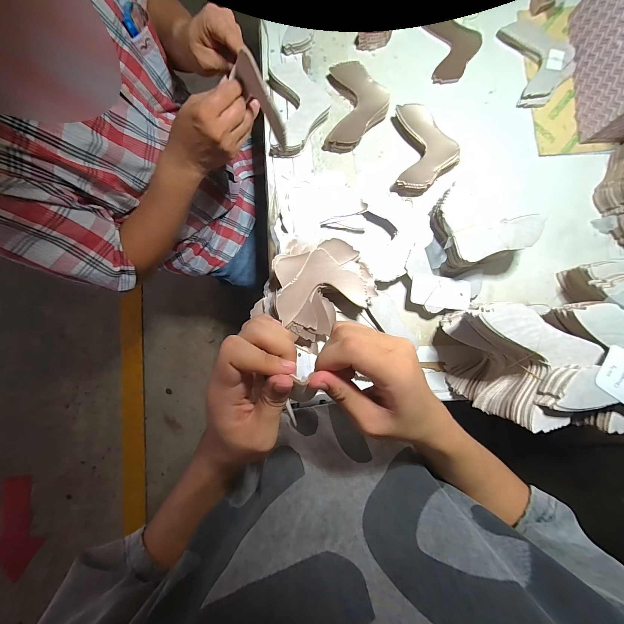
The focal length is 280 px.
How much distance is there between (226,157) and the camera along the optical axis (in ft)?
1.413

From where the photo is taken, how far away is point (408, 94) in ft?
1.799

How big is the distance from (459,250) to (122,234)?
0.550m

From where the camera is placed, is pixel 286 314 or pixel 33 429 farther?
pixel 33 429

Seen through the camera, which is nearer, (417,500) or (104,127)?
(417,500)

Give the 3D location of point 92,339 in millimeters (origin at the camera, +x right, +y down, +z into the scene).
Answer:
(-1114, 142, 1435)

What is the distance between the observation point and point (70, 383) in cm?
141.3

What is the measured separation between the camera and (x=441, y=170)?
501mm

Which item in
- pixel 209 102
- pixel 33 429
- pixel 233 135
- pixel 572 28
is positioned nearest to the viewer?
pixel 209 102

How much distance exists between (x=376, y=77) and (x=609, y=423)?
66.6 cm

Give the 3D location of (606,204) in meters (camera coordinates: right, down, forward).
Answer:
(0.522, -0.191, 0.501)

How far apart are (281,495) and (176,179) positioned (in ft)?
1.496

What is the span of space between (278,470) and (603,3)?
88.1 cm

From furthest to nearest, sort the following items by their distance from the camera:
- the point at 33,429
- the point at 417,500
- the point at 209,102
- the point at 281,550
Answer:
1. the point at 33,429
2. the point at 209,102
3. the point at 417,500
4. the point at 281,550

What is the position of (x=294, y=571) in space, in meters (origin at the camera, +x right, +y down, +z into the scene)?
(-0.012, 0.177, 0.192)

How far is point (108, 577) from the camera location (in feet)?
0.868

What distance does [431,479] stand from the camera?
26.3 centimetres

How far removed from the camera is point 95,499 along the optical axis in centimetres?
139.7

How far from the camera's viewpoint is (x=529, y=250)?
0.511m

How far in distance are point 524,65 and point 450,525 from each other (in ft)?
2.522

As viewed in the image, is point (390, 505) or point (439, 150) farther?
point (439, 150)

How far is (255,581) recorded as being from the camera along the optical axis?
0.186m

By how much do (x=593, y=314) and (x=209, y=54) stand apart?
0.595 m
